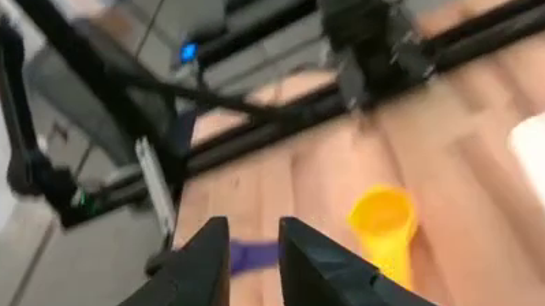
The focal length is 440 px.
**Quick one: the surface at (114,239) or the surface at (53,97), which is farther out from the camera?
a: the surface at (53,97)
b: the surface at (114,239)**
b

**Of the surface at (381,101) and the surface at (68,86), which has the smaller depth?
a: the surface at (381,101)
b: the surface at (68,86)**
a

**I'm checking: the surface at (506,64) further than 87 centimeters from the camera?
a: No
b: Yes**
a

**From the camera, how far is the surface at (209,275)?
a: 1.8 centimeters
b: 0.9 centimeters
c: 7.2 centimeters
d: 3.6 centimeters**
c

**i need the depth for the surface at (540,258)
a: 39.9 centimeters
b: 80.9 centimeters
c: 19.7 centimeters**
a

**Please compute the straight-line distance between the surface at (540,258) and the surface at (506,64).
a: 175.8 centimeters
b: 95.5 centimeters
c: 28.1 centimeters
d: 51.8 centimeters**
c

